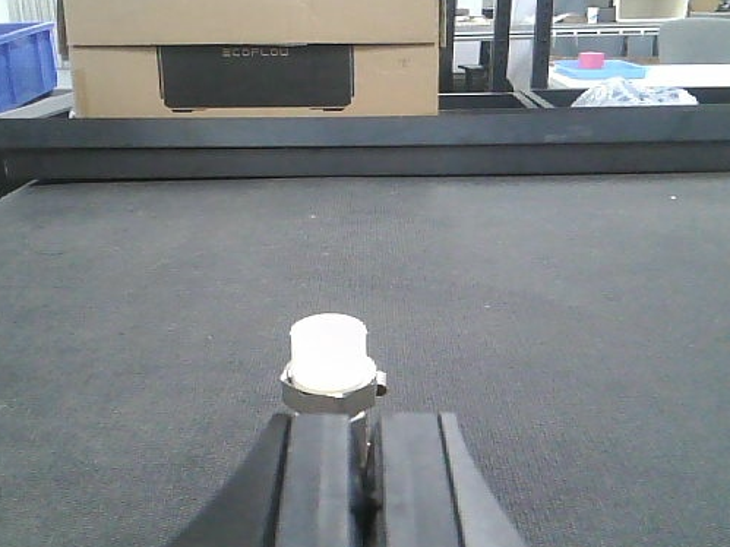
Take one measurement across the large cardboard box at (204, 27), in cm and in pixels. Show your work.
Actual size ≈ 44.8 cm
Edge pixels: (68, 27), (439, 27)
Size in the image = 439 − 68 = 371 px
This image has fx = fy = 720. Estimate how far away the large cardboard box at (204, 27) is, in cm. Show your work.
Distance from the camera = focal length × actual size / size in the image = 720 × 44.8 / 371 = 86.9 cm
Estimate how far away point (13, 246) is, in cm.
69.8
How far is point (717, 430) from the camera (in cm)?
38.0
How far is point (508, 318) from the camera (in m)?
0.517
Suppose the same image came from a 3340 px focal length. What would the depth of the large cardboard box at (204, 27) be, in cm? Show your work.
Distance from the camera = focal length × actual size / size in the image = 3340 × 44.8 / 371 = 403.3 cm
